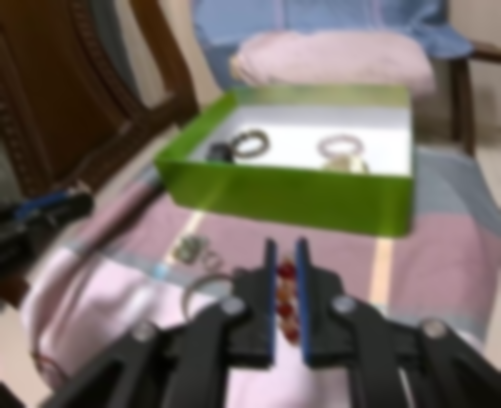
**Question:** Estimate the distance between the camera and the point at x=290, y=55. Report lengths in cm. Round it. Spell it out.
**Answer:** Forty-nine centimetres.

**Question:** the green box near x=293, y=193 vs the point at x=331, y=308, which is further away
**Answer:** The green box near x=293, y=193.

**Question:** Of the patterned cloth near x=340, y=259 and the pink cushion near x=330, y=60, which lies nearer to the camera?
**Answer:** The patterned cloth.

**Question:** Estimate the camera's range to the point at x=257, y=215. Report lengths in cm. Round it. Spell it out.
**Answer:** Thirty centimetres.

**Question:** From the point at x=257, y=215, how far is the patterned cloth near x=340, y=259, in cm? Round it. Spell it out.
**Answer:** Ten centimetres.

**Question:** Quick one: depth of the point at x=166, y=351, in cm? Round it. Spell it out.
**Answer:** Seven centimetres.

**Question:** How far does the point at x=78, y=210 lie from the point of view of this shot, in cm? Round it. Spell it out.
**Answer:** Eighteen centimetres.

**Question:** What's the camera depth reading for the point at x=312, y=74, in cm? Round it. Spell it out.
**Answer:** Forty-one centimetres.

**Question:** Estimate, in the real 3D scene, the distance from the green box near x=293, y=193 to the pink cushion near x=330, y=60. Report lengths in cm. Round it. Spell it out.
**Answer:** Thirty-one centimetres.

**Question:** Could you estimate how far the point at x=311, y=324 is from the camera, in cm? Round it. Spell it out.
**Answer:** Eight centimetres.

